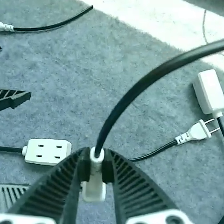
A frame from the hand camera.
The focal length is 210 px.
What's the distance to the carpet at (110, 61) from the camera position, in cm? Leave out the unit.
29.4
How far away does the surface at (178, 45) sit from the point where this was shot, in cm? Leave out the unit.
29.7
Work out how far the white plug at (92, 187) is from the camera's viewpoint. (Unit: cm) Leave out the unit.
12.6
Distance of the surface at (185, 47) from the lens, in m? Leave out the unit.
0.295
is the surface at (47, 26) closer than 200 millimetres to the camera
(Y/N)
N
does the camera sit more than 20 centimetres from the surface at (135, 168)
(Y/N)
N
